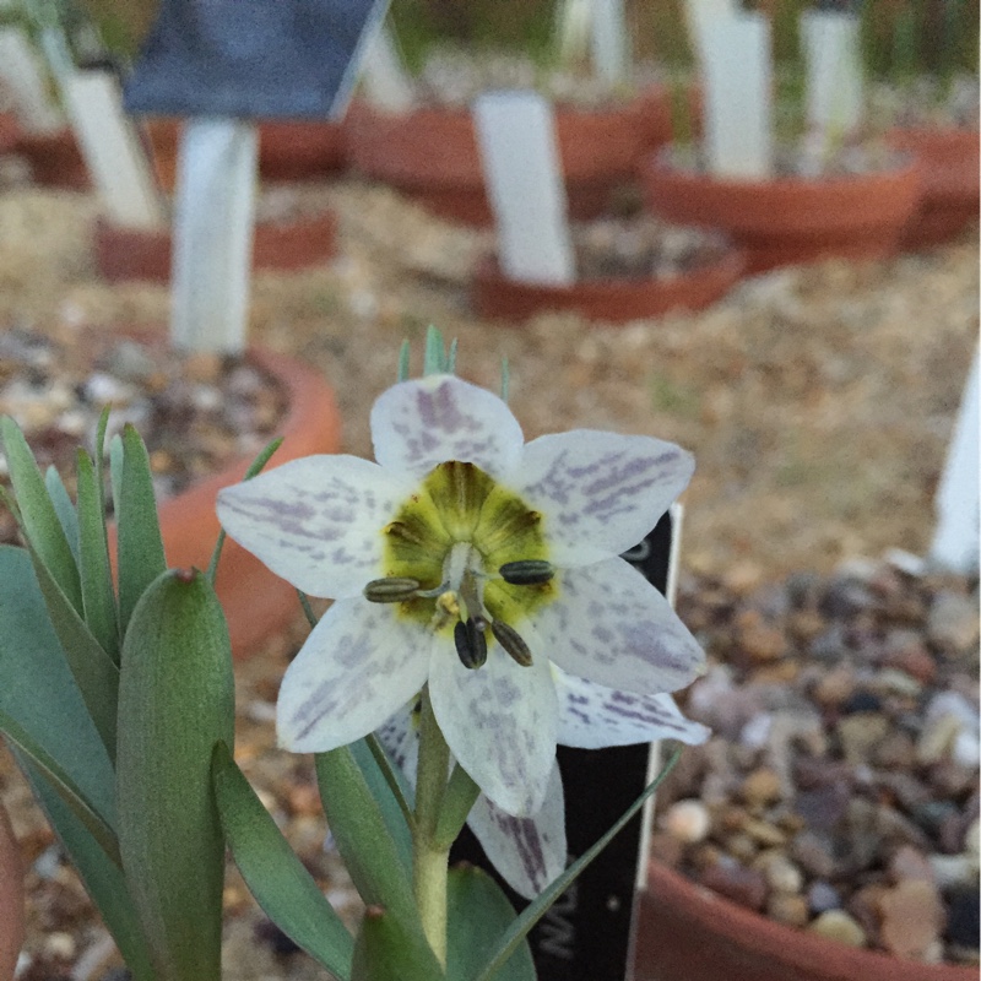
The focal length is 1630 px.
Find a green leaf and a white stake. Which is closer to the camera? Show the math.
Green leaf: pixel (82, 657), depth ≈ 15.1 cm
White stake: pixel (212, 233), depth ≈ 32.7 cm
Compare the depths: 15.1 < 32.7
Closer: green leaf
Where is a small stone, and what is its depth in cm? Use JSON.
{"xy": [911, 919], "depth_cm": 20.2}
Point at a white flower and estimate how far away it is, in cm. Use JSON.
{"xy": [458, 585], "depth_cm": 14.3}
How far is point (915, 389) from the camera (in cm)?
42.0
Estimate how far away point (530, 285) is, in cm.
46.9
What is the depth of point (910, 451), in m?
0.380
